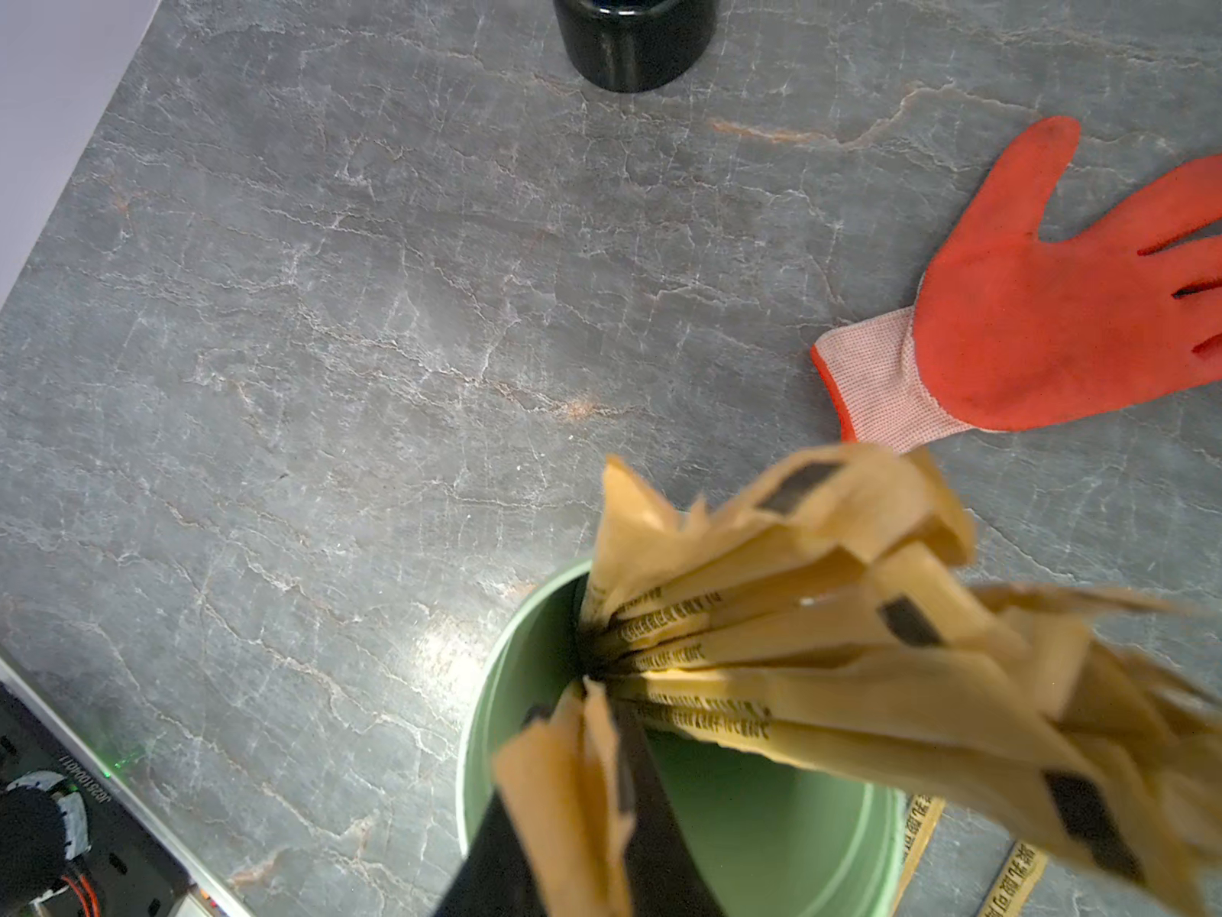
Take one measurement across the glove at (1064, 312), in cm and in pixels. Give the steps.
True size ≈ 13.2 cm
Edge pixels: (1029, 128), (1085, 416)
Apparent size = sqrt((1085 - 1029)^2 + (416 - 128)^2) = 293 px
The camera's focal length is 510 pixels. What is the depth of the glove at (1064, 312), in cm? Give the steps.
Depth = focal length * true size / apparent size = 510 * 13.2 / 293 = 23.0 cm
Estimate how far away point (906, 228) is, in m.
0.264
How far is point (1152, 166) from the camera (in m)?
0.245
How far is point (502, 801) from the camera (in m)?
0.072
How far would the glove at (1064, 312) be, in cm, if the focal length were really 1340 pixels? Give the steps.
Depth = focal length * true size / apparent size = 1340 * 13.2 / 293 = 60.4 cm
